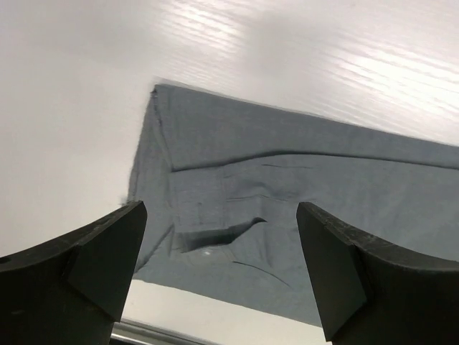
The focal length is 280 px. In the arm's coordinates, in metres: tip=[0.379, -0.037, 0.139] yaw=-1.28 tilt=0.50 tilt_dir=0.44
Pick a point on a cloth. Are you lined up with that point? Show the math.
Cloth: at (225, 168)
Going straight down, the gripper lands at: (235, 143)
Offset right in the picture ~ -0.010 m
Offset up in the picture ~ -0.025 m
Picture right, in the arm's axes = (cos(yaw), sin(yaw)) = (cos(-1.28), sin(-1.28)) = (0.287, -0.958)
Picture up, in the arm's axes = (-sin(yaw), cos(yaw)) = (0.958, 0.287)
Move = offset right * picture right + offset up * picture up = -0.010 * (0.287, -0.958) + (-0.025) * (0.958, 0.287) = (-0.027, 0.002) m
Target = tip + move = (0.379, -0.037) + (-0.027, 0.002) = (0.352, -0.035) m
Length of the move = sqrt((-0.027)**2 + 0.002**2) = 0.027 m
Lined up (within 0.02 m)? 0.027 >= 0.02, so no
